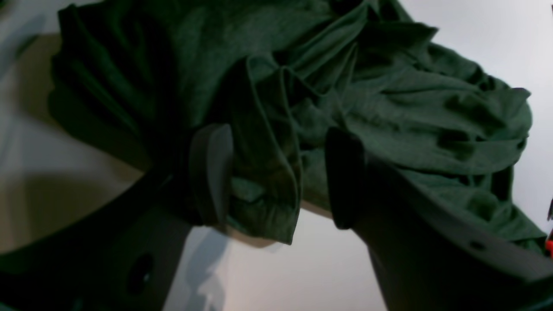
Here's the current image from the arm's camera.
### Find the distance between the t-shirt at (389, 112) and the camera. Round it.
20 cm.

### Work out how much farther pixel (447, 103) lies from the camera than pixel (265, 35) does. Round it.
7 cm.

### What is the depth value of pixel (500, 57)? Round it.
26 cm.

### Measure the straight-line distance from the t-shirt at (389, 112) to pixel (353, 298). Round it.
16 cm.

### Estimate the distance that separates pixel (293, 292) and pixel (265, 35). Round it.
19 cm.

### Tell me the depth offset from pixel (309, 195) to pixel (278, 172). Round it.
-4 cm.

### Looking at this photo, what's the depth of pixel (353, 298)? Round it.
20 cm.

